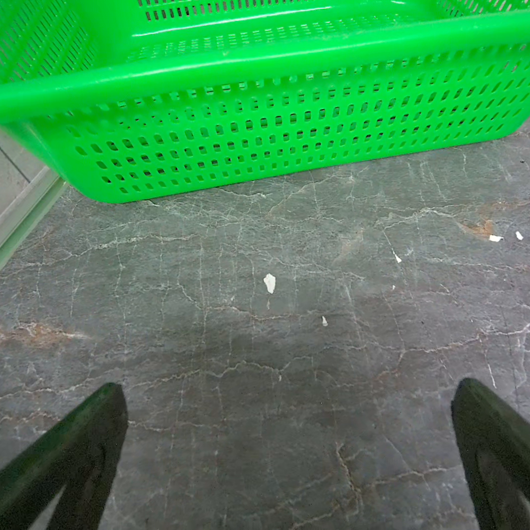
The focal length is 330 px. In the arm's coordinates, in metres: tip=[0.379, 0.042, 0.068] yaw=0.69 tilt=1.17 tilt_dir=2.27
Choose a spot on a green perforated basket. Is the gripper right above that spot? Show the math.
Green perforated basket: pixel (205, 60)
Where the gripper would land: (291, 445)
Offset right in the image ≈ -0.026 m
Offset up in the image ≈ 0.096 m
Image right, in the arm's axes = (cos(yaw), sin(yaw)) = (cos(0.69), sin(0.69)) = (0.771, 0.637)
Image up, in the arm's axes = (-sin(yaw), cos(yaw)) = (-0.637, 0.771)
Move = offset right × image right + offset up × image up = -0.026 × (0.771, 0.637) + 0.096 × (-0.637, 0.771) = (-0.081, 0.057) m
Target = tip + move = (0.379, 0.042) + (-0.081, 0.057) = (0.298, 0.099) m
Length of the move = √((-0.081)² + 0.057²) = 0.099 m
Lined up (within 0.02 m)? 0.099 ≥ 0.02, so no
